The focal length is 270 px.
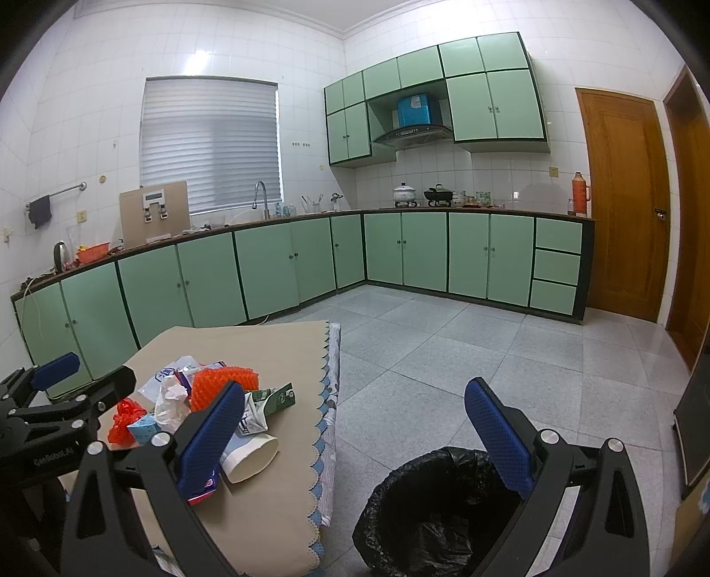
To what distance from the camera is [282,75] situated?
215.8cm

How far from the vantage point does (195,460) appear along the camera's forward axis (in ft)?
0.23

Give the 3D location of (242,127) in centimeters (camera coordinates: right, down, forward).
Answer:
(-109.2, -168.2, 206.9)

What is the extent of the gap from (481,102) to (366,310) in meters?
2.01

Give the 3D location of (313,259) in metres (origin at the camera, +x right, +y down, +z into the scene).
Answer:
(-0.371, -0.367, 2.331)

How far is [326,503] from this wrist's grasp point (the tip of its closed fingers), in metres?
0.21

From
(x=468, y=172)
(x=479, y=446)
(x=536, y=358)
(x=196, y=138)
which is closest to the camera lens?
(x=479, y=446)

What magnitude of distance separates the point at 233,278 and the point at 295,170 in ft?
4.86

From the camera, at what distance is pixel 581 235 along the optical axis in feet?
4.47

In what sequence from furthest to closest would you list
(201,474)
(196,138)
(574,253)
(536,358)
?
(196,138), (574,253), (536,358), (201,474)

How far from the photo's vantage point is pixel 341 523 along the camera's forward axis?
588mm

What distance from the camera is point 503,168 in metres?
2.05

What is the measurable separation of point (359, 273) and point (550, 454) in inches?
108.84

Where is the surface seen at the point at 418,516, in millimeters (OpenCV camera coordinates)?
(150, 511, 490)

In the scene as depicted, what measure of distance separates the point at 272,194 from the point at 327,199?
0.73 metres

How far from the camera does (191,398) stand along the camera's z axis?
0.28m

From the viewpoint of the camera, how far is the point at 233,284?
1.83 meters

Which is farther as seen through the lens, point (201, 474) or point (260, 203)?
point (260, 203)

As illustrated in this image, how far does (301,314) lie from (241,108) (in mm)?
2107

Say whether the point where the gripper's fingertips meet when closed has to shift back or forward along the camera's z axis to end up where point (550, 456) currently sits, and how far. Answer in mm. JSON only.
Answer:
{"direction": "back", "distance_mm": 70}

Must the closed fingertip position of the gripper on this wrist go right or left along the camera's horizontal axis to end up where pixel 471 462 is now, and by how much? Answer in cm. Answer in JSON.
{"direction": "right", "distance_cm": 24.0}

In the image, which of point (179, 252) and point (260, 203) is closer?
point (179, 252)

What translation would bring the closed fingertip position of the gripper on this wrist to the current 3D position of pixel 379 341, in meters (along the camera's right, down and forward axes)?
(0.144, 0.207, 1.530)

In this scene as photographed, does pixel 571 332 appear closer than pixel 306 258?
Yes

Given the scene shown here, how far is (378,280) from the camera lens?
279.4cm

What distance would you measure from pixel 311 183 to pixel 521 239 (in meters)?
2.19

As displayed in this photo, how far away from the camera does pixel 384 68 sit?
1996mm
